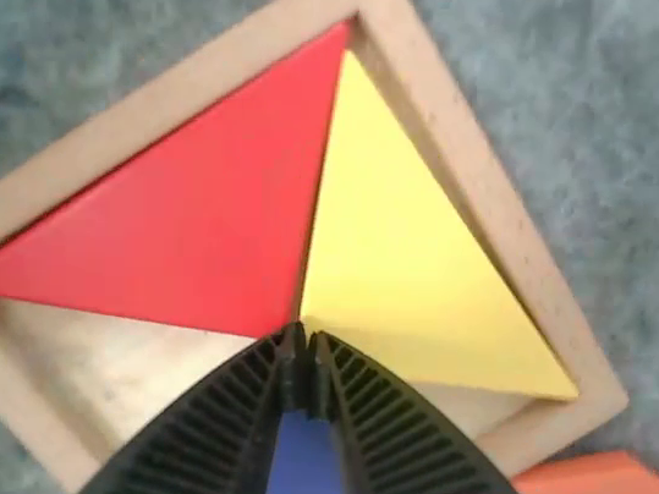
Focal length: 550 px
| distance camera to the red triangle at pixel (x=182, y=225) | 119mm |
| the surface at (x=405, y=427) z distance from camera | 93mm |
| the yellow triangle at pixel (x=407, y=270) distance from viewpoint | 126mm |
